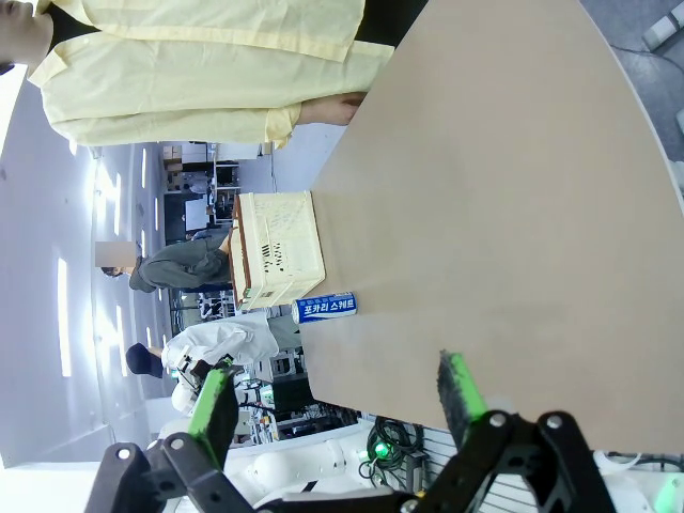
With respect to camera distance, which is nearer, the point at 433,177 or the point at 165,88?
the point at 433,177

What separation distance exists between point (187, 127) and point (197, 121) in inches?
0.93

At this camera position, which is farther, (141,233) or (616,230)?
(141,233)

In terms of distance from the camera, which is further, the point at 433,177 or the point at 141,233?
the point at 141,233

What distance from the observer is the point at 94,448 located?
112.17 inches

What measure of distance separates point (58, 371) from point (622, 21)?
426.1 cm

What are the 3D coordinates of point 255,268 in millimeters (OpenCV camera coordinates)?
(-210, 10, 930)

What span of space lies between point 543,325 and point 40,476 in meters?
2.202

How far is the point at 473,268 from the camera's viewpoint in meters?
0.462

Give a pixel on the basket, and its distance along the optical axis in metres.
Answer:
(279, 248), 0.960 metres

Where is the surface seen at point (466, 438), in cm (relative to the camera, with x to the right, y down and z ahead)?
(3.5, 4.9, 9.7)

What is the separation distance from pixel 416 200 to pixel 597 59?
0.348 m

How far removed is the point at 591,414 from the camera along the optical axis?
0.300 metres

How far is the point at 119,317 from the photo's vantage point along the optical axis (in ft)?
14.683

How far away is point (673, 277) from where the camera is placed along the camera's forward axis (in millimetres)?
222

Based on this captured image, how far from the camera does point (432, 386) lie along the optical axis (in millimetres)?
571

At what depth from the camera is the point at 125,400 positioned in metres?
4.045

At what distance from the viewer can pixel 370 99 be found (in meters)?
0.665

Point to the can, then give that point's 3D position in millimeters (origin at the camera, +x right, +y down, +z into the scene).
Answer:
[326, 309], at (-31, 94, 801)
